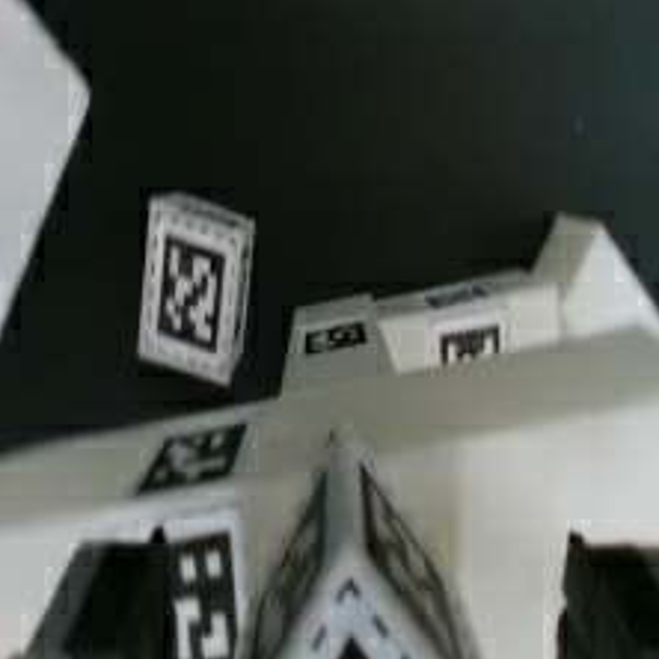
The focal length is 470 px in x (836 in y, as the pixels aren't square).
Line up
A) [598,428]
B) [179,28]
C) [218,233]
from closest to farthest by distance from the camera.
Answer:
[598,428] < [218,233] < [179,28]

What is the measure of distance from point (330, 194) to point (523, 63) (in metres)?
0.079

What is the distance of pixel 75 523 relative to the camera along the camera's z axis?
0.091 meters

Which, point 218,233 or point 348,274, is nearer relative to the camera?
point 218,233

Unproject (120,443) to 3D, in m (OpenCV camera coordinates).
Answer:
(-0.051, 0.016, 0.115)

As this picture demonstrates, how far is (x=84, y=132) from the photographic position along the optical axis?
0.180 meters

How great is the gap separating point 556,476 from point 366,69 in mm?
118

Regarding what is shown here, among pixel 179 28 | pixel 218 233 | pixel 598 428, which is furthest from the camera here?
pixel 179 28

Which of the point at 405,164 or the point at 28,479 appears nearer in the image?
the point at 28,479

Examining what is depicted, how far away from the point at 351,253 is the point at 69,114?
111 millimetres

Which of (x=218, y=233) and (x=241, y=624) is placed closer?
(x=241, y=624)

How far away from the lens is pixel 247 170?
0.182 m

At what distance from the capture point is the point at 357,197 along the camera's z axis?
18.4cm

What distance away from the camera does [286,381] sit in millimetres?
135

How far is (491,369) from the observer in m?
0.108

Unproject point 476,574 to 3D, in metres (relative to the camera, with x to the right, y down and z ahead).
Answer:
(0.029, 0.027, 0.091)

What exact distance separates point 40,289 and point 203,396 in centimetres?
6.7

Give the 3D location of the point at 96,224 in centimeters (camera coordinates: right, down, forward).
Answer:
(-9.1, -2.3, 18.4)

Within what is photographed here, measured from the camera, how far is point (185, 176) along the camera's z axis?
18.2cm

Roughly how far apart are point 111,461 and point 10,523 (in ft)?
0.067

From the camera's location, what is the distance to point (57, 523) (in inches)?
3.58

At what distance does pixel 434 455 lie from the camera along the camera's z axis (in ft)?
0.290
